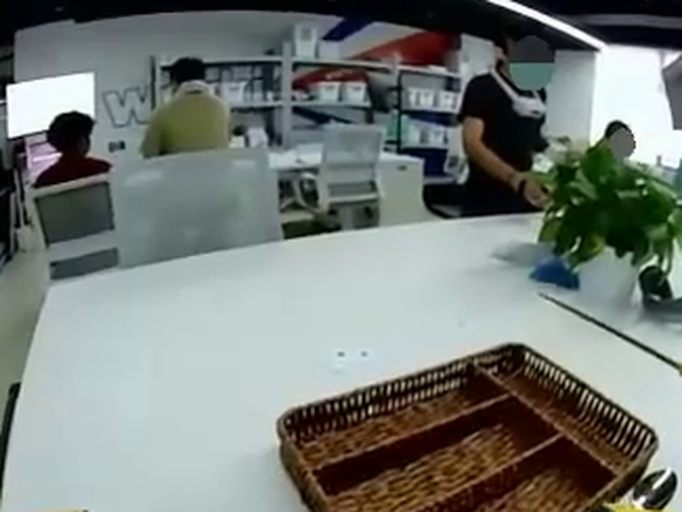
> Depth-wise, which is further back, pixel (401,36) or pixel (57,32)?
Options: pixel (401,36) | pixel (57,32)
pixel (401,36)
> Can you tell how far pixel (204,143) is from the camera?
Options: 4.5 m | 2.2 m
2.2 m
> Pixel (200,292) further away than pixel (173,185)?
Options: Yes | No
No
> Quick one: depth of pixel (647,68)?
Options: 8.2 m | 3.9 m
3.9 m
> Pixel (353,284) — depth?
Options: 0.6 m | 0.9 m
0.9 m
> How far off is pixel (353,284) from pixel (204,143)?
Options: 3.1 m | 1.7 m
1.7 m
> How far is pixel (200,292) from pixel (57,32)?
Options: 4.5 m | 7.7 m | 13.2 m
4.5 m
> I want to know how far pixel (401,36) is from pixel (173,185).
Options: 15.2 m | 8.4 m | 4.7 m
4.7 m
